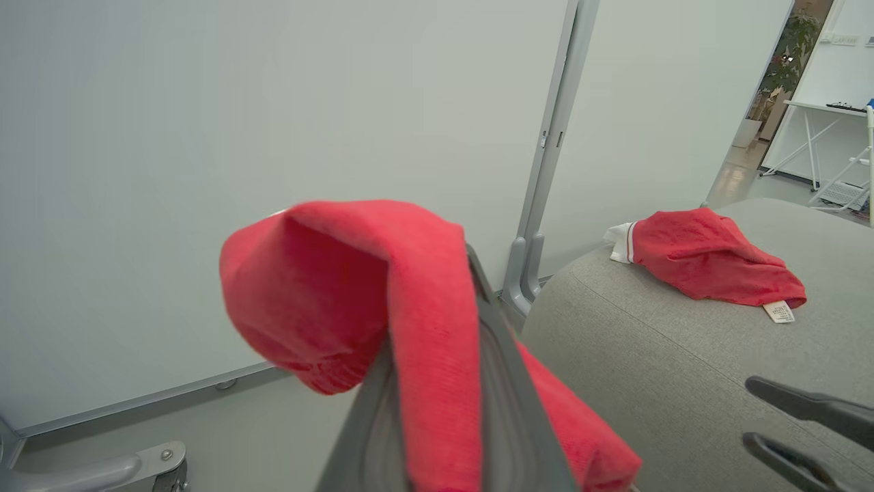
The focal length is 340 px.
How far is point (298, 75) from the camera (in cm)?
44.2
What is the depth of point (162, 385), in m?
0.538
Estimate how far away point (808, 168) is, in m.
3.025
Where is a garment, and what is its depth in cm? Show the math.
Position in the image: (690, 244)
Edges: (691, 297), (729, 218)
Apparent size = sqrt((729 - 691)^2 + (297 - 218)^2) = 88 px
True size: about 11.5 cm
Depth = focal length * true size / apparent size = 340 * 11.5 / 88 = 44.4 cm
